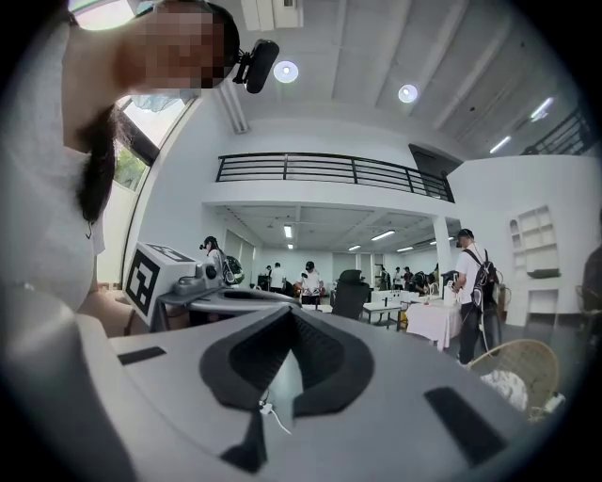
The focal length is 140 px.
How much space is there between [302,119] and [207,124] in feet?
7.692

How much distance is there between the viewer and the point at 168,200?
1680 millimetres

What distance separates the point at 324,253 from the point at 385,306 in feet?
12.513

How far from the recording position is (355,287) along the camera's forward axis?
1486 mm

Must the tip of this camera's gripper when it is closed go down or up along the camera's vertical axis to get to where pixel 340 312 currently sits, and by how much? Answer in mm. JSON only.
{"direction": "down", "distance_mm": 776}

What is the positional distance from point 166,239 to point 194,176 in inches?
49.04

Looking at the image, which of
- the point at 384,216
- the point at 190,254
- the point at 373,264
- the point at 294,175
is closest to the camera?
the point at 190,254

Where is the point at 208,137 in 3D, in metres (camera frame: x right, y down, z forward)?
(-1.784, -2.110, 2.271)

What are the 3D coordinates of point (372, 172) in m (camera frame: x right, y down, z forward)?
(1.761, -1.538, 2.808)

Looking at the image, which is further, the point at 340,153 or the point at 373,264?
the point at 373,264

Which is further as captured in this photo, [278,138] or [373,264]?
[373,264]

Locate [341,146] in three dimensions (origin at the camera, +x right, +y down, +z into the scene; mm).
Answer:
(1122, -2265, 2960)

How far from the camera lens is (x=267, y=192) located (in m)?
2.533

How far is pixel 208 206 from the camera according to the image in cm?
271.5

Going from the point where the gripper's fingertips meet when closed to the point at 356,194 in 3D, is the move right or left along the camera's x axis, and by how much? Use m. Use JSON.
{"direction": "right", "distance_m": 1.153}

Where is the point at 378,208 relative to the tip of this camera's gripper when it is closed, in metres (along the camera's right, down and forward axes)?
(1.633, -0.679, 2.399)

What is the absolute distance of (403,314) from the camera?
252.7 cm

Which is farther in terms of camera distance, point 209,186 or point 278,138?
point 278,138

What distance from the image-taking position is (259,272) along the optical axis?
5953 mm

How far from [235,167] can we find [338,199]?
7.685 ft

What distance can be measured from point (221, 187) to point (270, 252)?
12.530ft

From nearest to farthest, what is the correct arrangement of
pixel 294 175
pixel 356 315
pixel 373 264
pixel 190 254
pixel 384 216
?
pixel 356 315
pixel 190 254
pixel 294 175
pixel 384 216
pixel 373 264

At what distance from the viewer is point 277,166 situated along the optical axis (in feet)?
9.240

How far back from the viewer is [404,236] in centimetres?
453.6

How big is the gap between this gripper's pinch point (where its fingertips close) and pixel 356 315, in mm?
1535

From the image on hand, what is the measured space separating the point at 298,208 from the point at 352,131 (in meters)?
2.604

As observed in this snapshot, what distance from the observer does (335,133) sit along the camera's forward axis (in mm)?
3019
